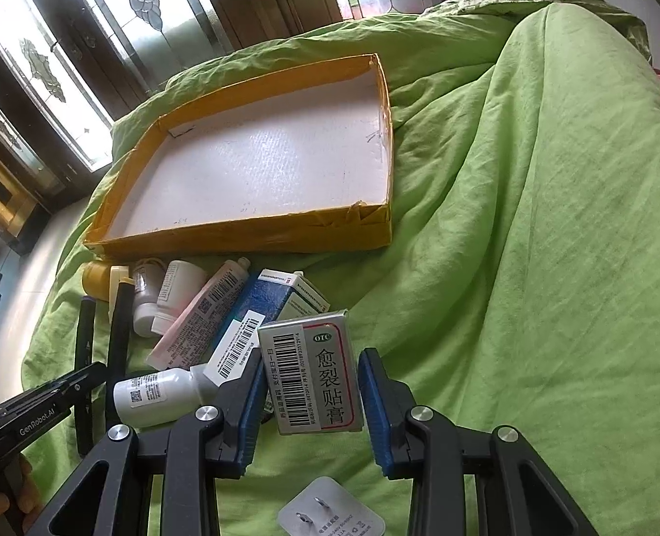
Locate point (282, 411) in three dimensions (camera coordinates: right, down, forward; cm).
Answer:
(-1.7, 5.4, 10.2)

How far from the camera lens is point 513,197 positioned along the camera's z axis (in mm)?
174

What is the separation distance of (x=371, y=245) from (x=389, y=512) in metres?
0.162

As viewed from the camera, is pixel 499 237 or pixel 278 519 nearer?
pixel 278 519

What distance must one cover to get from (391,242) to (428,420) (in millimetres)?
144

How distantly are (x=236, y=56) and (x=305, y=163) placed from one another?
1.425 ft

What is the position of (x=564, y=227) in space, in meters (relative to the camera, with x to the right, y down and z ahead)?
(0.092, -0.017, 0.090)

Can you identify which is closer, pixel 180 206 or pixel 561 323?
pixel 561 323

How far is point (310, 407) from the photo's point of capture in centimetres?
10.1

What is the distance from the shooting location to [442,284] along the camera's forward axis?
0.161m

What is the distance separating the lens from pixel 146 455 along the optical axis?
2.23 inches

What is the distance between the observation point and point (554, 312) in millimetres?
84

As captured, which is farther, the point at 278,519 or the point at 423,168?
the point at 423,168

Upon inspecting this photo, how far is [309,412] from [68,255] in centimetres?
41.3

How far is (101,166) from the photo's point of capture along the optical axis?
1.385 meters

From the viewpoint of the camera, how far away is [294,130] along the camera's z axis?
0.936 ft

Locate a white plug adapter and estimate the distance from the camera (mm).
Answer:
[332, 529], 108 mm

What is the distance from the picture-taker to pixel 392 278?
0.177 meters
